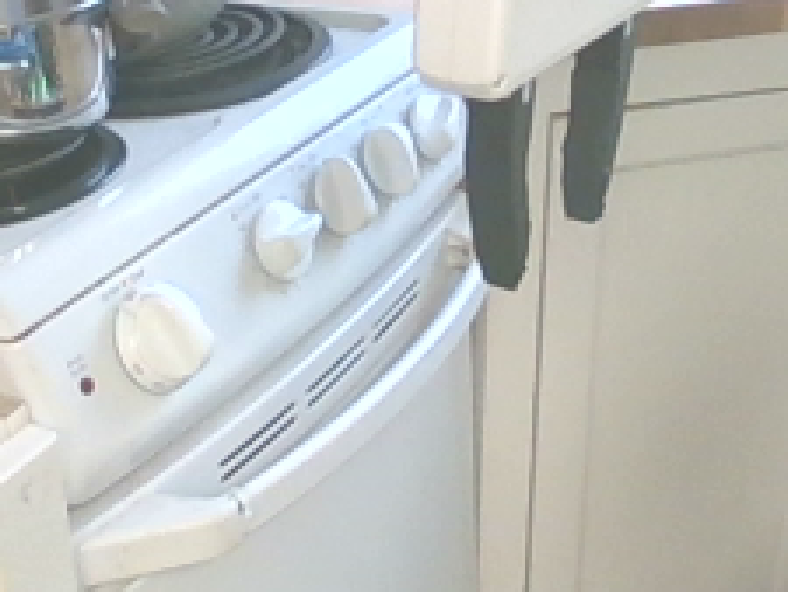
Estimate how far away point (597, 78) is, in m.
0.628
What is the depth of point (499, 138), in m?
0.553
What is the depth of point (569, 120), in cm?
64.3
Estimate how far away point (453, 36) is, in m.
0.502
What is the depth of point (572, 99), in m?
0.639
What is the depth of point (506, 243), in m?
0.577
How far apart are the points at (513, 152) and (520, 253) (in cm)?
4.9
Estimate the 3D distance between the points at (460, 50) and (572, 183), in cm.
17.5
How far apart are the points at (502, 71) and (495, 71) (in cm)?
0.5
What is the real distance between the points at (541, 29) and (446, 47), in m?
0.045
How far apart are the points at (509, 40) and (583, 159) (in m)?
0.157
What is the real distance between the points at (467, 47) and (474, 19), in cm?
1.1
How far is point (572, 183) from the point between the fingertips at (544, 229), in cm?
4.1
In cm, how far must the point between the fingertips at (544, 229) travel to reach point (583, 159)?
4.5
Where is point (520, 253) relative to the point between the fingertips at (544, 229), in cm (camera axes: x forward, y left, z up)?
-4.6, 1.9, -0.8
